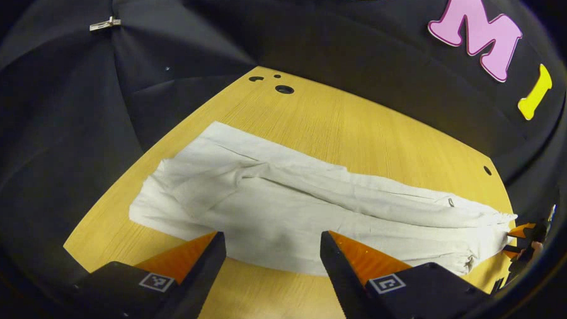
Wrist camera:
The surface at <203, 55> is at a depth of 53.6 centimeters.
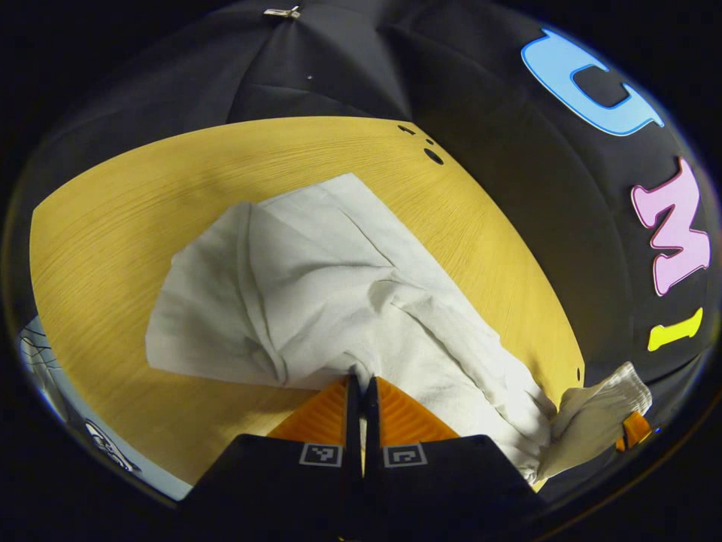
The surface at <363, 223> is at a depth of 21.0 centimeters.
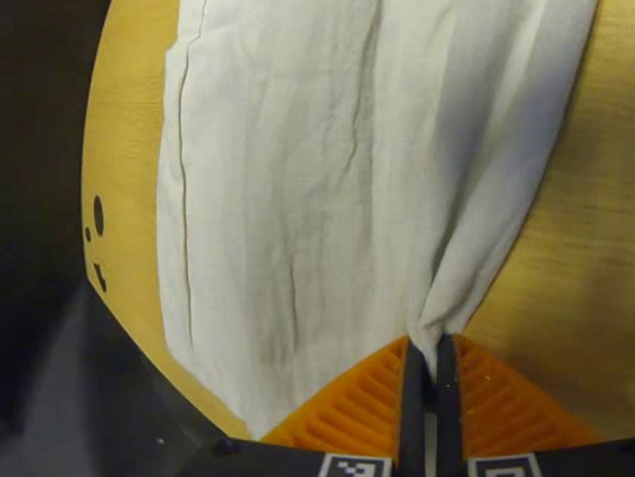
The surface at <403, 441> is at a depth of 9.0 centimeters.
